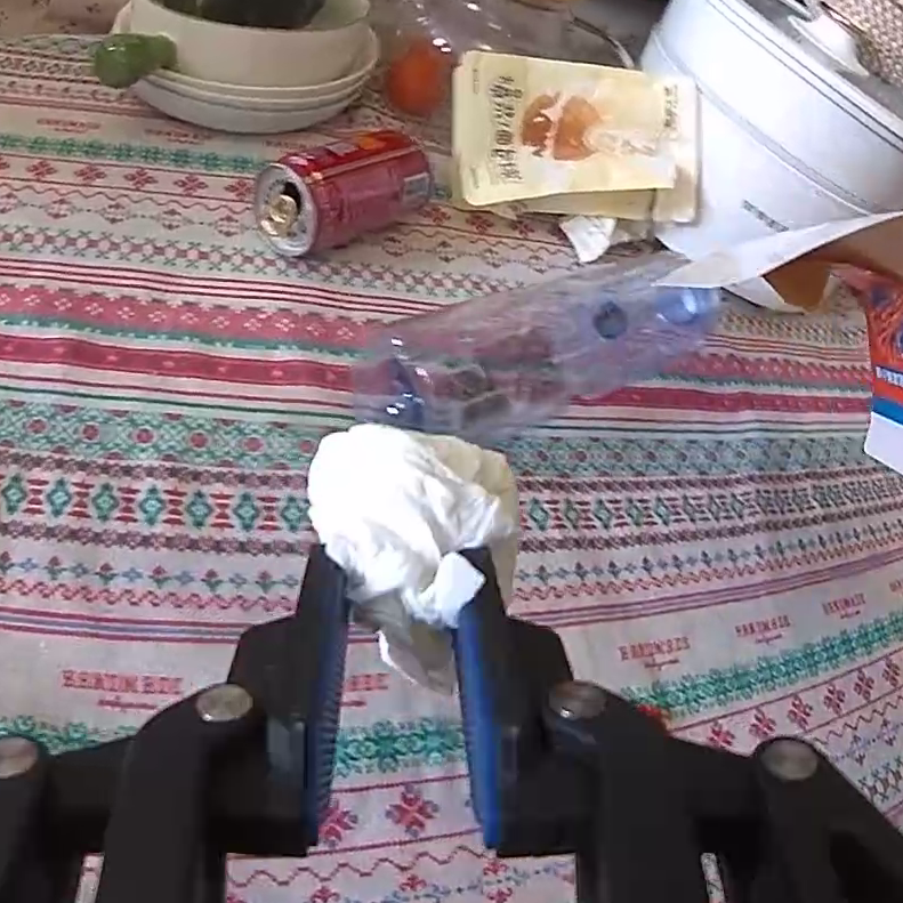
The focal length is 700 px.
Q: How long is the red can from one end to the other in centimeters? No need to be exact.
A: Approximately 9 centimeters.
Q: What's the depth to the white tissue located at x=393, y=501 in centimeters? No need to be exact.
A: Close to 12 centimeters.
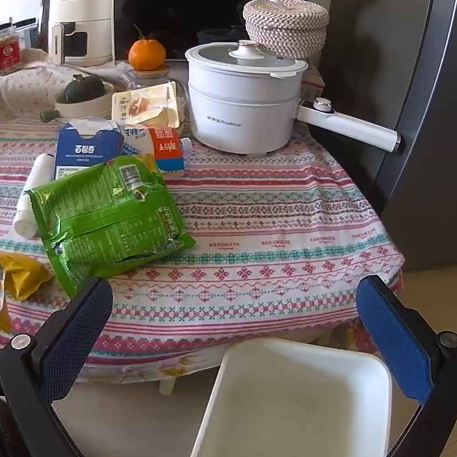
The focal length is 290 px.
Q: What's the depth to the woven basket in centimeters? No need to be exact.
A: Close to 45 centimeters.
